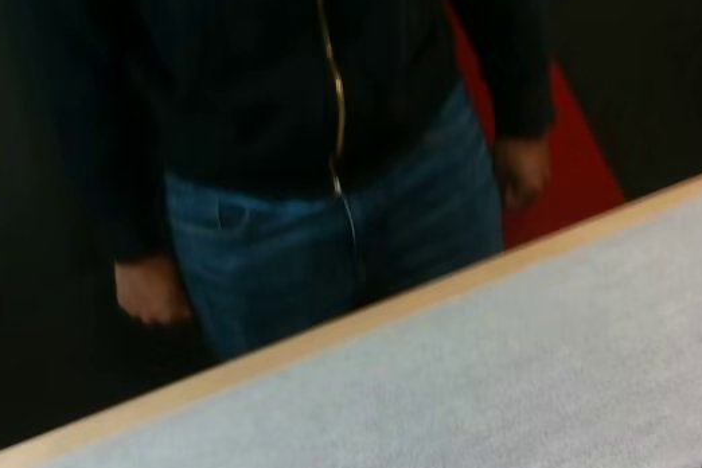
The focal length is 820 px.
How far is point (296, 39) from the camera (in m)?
0.760
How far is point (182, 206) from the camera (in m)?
0.887
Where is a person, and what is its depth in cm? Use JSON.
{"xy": [324, 168], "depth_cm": 84.5}
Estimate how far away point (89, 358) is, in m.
1.346
